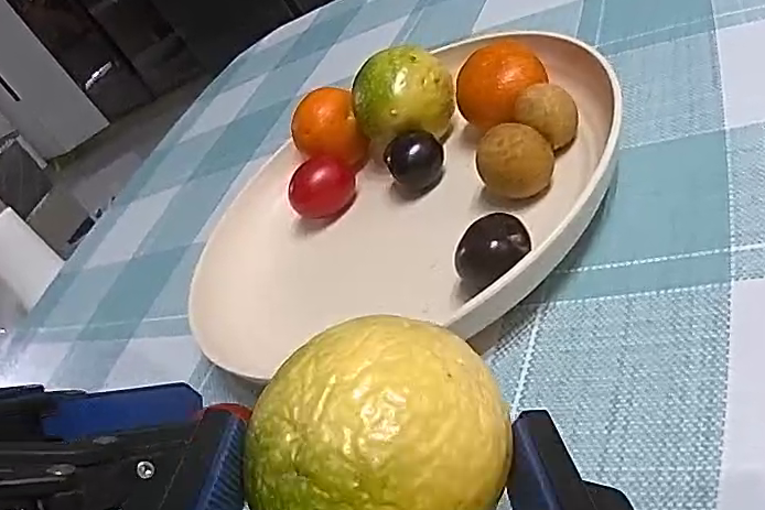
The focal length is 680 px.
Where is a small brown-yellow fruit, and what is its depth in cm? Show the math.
Position in the image: (512, 155)
Edges: (476, 160), (553, 160)
Size in pixels = 553 − 476 = 77 px
Physical size ≈ 2.9 cm
Distance = focal length × physical size / size in pixels = 680 × 2.9 / 77 = 25.6 cm
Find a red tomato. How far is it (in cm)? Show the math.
Position in the image: (322, 185)
Edges: (288, 187), (355, 187)
Size in pixels = 355 − 288 = 67 px
Physical size ≈ 3.2 cm
Distance = focal length × physical size / size in pixels = 680 × 3.2 / 67 = 32.5 cm
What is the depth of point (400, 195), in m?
0.310
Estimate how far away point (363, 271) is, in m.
0.284
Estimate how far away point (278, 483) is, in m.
0.108
